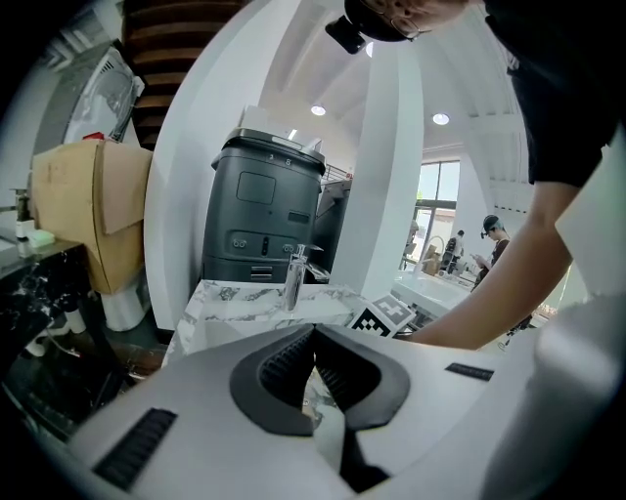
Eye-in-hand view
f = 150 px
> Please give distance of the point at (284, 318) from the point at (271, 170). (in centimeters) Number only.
58.8
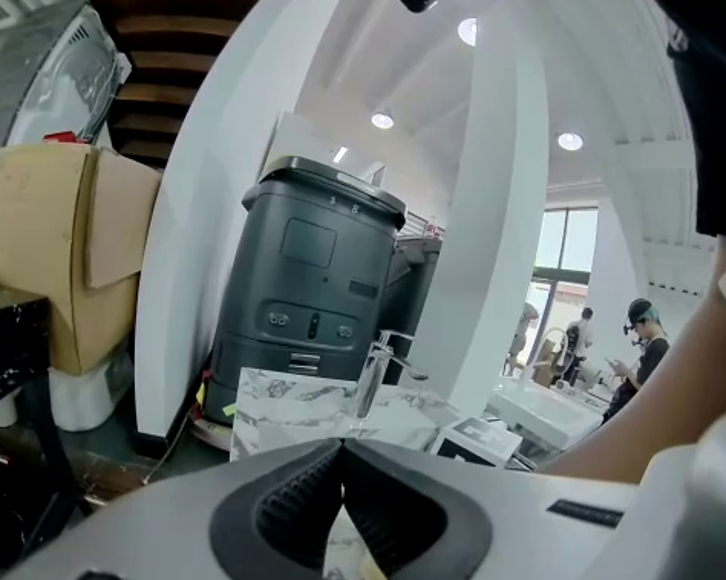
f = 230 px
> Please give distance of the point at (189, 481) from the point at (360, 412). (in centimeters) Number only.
37.9
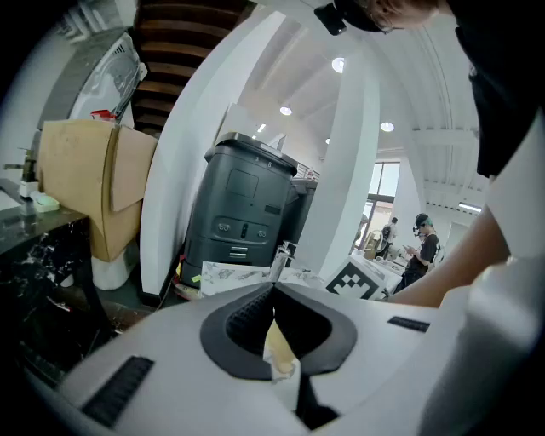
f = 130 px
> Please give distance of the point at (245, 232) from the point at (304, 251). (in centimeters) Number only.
36.6
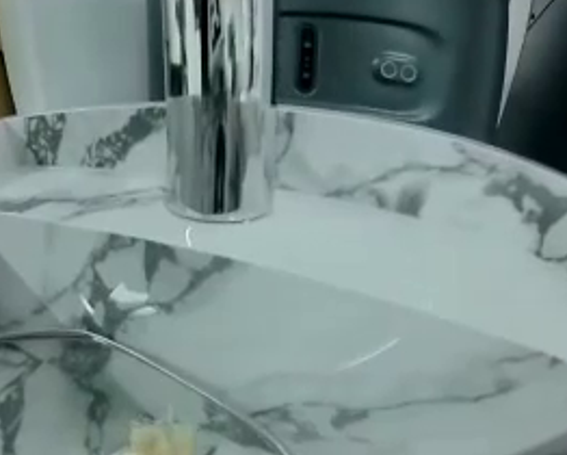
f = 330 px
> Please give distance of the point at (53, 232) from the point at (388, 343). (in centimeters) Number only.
14.8
